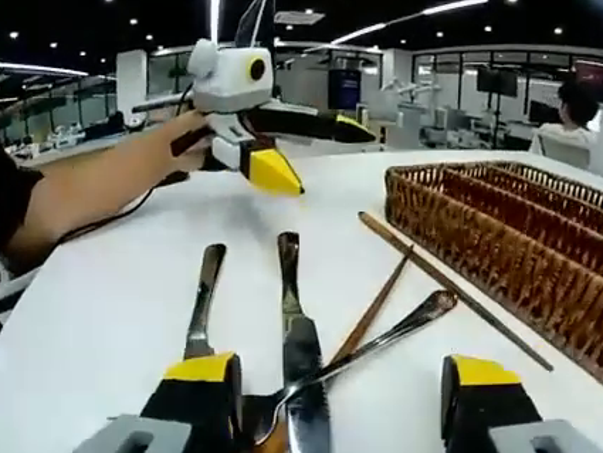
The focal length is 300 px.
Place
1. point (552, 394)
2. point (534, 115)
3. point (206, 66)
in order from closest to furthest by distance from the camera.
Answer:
point (552, 394)
point (206, 66)
point (534, 115)

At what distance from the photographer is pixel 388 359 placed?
0.146 meters

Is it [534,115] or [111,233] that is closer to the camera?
[111,233]

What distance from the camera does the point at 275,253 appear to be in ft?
0.820

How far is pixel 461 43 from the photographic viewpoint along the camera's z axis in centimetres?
441.3

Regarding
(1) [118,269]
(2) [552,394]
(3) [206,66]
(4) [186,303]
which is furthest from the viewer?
(3) [206,66]

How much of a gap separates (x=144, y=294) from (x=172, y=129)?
0.187m

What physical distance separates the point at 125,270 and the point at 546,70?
5976 mm

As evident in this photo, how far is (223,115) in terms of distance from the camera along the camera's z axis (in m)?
0.276

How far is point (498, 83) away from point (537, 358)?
4.370m

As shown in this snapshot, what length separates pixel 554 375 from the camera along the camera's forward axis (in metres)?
0.105

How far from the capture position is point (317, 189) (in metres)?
0.403

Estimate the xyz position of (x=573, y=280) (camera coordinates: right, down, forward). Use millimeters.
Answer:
(144, 30, 108)

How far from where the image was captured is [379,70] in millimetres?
5318

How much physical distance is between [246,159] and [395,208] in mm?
148

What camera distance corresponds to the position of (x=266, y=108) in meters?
0.305

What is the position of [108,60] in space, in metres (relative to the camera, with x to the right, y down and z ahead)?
(-3.992, -3.237, 4.387)

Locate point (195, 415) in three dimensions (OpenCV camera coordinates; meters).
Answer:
(-0.032, 0.054, 0.070)

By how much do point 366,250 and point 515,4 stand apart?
17.183ft

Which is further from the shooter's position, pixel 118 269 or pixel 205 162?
pixel 205 162

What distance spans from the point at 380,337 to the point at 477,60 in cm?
624.0

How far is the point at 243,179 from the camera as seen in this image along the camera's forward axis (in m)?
0.465

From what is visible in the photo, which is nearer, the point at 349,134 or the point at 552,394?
the point at 552,394
